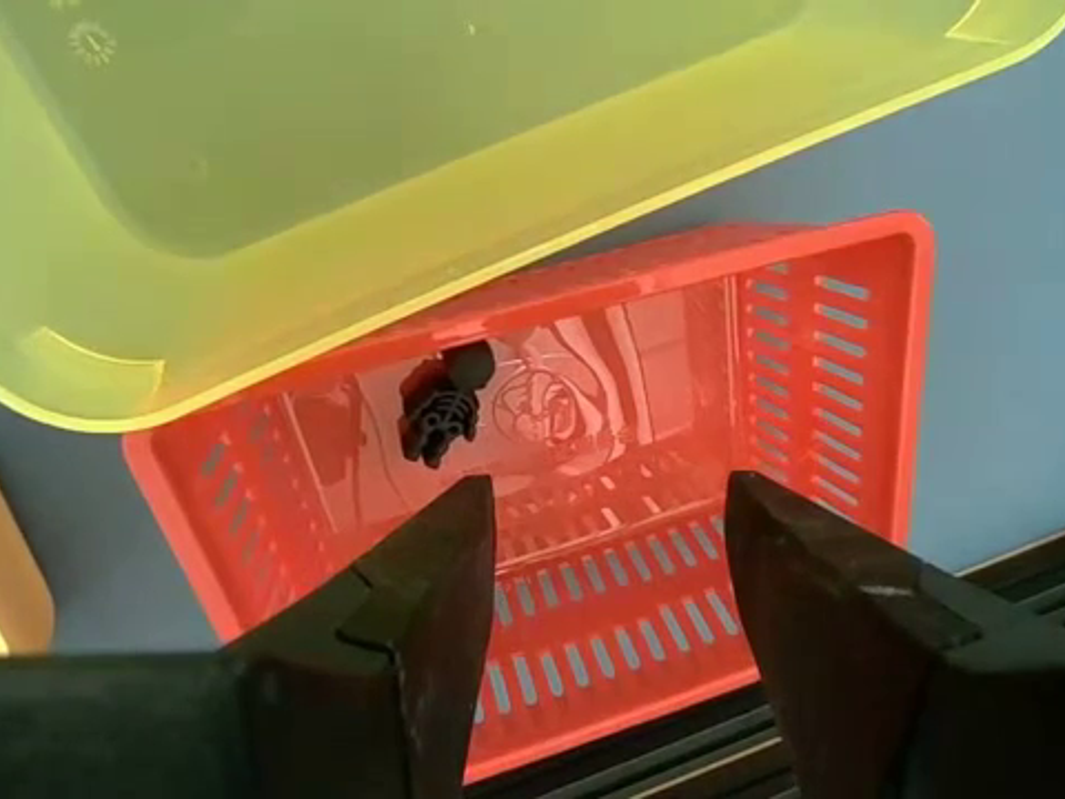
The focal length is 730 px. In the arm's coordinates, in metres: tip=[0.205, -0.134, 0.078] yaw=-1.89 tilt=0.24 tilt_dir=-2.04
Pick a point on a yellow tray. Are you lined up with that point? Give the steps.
Yellow tray: at (389, 178)
Spot straight below the gripper: (502, 345)
Gap right in the image ≈ -0.026 m
Gap up in the image ≈ 0.042 m
Image right, in the arm's axes = (cos(yaw), sin(yaw)) = (cos(-1.89), sin(-1.89)) = (-0.314, -0.949)
Image up, in the arm's axes = (-sin(yaw), cos(yaw)) = (0.949, -0.314)
Move = gap right × image right + gap up × image up = -0.026 × (-0.314, -0.949) + 0.042 × (0.949, -0.314) = (0.048, 0.011) m
Goal = tip + move = (0.205, -0.134) + (0.048, 0.011) = (0.253, -0.123) m
Length of the move = √(0.048² + 0.011²) = 0.049 m
Lined up (within 0.02 m)? 0.049 ≥ 0.02, so no
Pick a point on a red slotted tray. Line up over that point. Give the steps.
Red slotted tray: at (810, 422)
Spot straight below the gripper: (502, 345)
Gap right in the image ≈ 0.077 m
Gap up in the image ≈ -0.019 m
Image right, in the arm's axes = (cos(yaw), sin(yaw)) = (cos(-1.89), sin(-1.89)) = (-0.314, -0.949)
Image up, in the arm's axes = (-sin(yaw), cos(yaw)) = (0.949, -0.314)
Move = gap right × image right + gap up × image up = 0.077 × (-0.314, -0.949) + (-0.019) × (0.949, -0.314) = (-0.042, -0.067) m
Goal = tip + move = (0.205, -0.134) + (-0.042, -0.067) = (0.163, -0.201) m
Length of the move = √((-0.042)² + (-0.067)²) = 0.079 m
Already lined up (within 0.02 m)? 0.079 ≥ 0.02, so no
